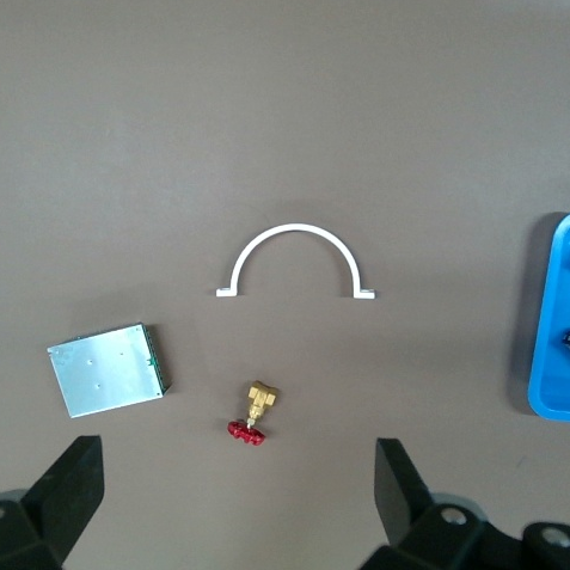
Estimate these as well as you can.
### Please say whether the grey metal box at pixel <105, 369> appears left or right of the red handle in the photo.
left

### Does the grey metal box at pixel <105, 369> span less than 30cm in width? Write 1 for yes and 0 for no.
1

